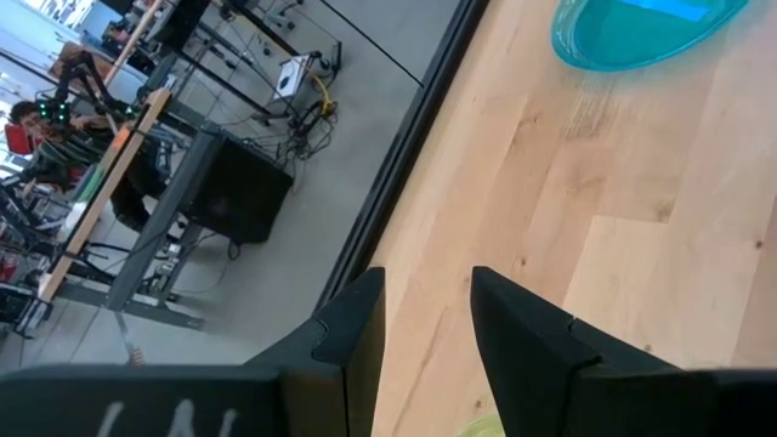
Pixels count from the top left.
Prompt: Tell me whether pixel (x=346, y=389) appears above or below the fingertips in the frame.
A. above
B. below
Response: B. below

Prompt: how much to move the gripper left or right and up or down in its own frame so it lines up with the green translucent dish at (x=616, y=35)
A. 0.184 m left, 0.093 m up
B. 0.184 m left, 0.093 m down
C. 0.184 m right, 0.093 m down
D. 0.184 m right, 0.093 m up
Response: D. 0.184 m right, 0.093 m up

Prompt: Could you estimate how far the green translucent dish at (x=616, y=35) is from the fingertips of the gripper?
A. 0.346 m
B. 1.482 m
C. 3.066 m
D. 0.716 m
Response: A. 0.346 m

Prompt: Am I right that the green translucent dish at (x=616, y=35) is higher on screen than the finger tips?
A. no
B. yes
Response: B. yes

